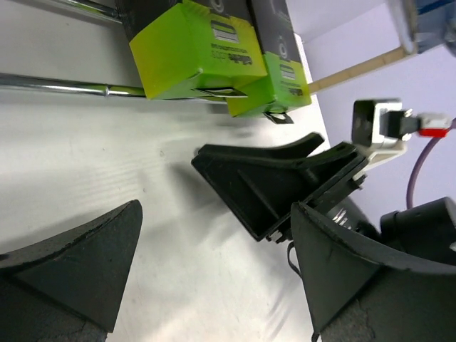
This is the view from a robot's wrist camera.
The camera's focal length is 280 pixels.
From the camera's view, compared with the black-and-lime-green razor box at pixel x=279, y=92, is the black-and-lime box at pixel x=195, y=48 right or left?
left
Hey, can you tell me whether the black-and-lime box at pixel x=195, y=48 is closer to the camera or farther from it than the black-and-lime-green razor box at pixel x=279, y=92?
closer
